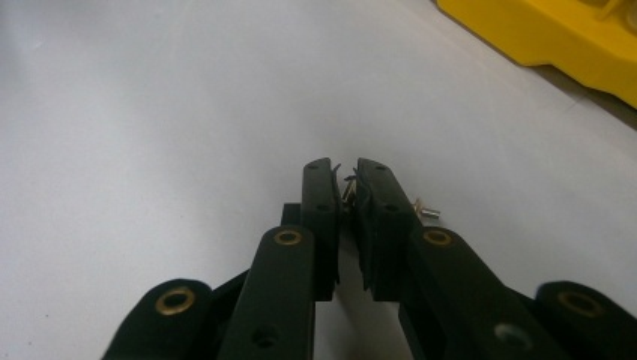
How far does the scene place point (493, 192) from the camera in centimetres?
11.6

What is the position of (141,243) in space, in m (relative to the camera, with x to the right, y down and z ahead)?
(-0.057, 0.021, 0.106)

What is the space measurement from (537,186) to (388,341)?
7.7 cm

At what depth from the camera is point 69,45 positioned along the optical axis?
0.477ft

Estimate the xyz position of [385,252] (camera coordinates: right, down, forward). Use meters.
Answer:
(0.015, 0.016, 0.074)

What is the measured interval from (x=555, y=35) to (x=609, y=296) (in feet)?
0.305

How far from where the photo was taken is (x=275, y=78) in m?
0.138

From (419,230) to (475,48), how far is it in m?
0.116

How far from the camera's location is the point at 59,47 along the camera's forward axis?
0.145 m

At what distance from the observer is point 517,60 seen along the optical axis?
0.456ft

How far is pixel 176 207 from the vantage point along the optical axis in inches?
4.40

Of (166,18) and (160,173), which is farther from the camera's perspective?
(166,18)

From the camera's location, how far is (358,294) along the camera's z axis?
10.0cm

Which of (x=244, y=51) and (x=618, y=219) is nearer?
(x=618, y=219)

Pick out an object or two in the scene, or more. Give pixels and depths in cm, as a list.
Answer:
- small screw [425,210]: 11.1 cm

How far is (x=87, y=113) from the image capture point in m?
0.129

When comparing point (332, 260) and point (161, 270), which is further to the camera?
point (161, 270)

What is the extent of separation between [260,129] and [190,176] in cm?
3.1
